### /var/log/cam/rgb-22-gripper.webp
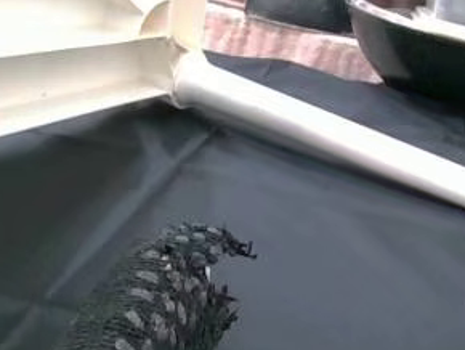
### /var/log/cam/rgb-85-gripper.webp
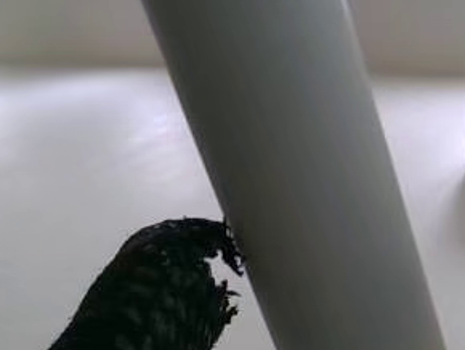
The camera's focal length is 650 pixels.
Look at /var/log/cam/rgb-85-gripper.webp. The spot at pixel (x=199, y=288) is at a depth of 8 centimeters.
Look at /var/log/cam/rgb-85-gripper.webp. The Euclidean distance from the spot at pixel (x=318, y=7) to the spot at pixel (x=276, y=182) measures 2 centimeters.
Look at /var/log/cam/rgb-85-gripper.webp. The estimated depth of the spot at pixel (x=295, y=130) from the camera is 8 centimeters.
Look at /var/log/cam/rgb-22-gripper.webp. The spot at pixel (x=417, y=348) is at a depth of 32 centimeters.
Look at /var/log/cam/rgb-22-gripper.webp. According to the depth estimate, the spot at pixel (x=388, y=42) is 79 centimeters from the camera.
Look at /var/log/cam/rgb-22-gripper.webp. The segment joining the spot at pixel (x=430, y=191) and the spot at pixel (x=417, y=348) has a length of 20 centimeters.
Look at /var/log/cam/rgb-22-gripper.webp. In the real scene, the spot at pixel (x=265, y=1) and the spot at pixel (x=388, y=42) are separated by 38 centimeters, point to point.
